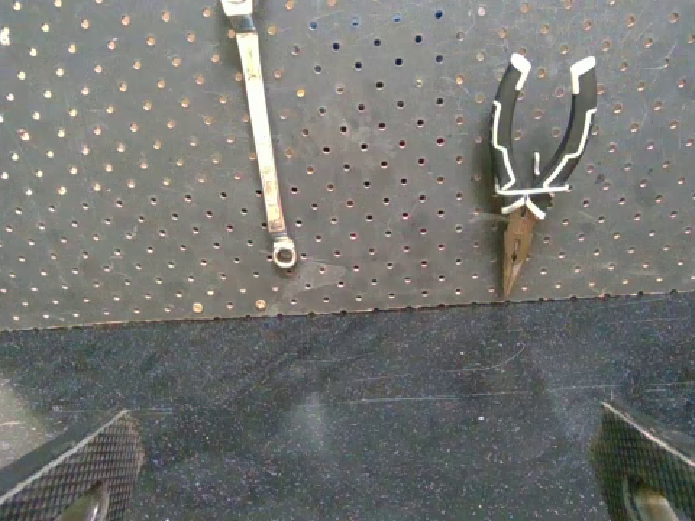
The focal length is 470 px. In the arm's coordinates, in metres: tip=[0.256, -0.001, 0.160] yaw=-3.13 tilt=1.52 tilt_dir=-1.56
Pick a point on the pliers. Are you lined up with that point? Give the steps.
Pliers: at (504, 141)
Where the gripper would land, going straight down: below the image
Gap right in the image ~ 0.079 m
Gap up in the image ~ 0.227 m
Image right, in the arm's axes = (cos(yaw), sin(yaw)) = (cos(-3.13), sin(-3.13)) = (-1.000, -0.012)
Image up, in the arm's axes = (-sin(yaw), cos(yaw)) = (0.012, -1.000)
Move = gap right * image right + gap up * image up = 0.079 * (-1.000, -0.012) + 0.227 * (0.012, -1.000) = (-0.076, -0.228) m
Target = tip + move = (0.256, -0.001) + (-0.076, -0.228) = (0.180, -0.229) m
Length of the move = sqrt((-0.076)**2 + (-0.228)**2) = 0.240 m
Lined up (within 0.02 m)? 0.240 >= 0.02, so no
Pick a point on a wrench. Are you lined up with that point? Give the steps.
Wrench: at (264, 130)
Where the gripper would land, going straight down: below the image
Gap right in the image ~ -0.075 m
Gap up in the image ~ 0.247 m
Image right, in the arm's axes = (cos(yaw), sin(yaw)) = (cos(-3.13), sin(-3.13)) = (-1.000, -0.012)
Image up, in the arm's axes = (-sin(yaw), cos(yaw)) = (0.012, -1.000)
Move = gap right * image right + gap up * image up = -0.075 * (-1.000, -0.012) + 0.247 * (0.012, -1.000) = (0.078, -0.246) m
Target = tip + move = (0.256, -0.001) + (0.078, -0.246) = (0.334, -0.247) m
Length of the move = sqrt(0.078**2 + (-0.246)**2) = 0.258 m
Lined up (within 0.02 m)? 0.258 >= 0.02, so no
